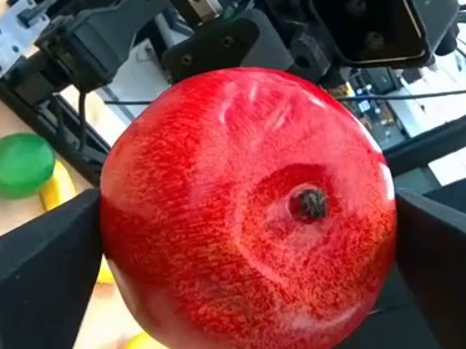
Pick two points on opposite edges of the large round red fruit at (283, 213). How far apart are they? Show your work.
Real size ≈ 6.5 cm
Edges: (101, 213), (394, 213)
Apparent size = 394 − 101 = 293 px
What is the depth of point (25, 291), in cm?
6.8
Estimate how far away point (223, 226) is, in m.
0.079
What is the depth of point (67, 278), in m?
0.083
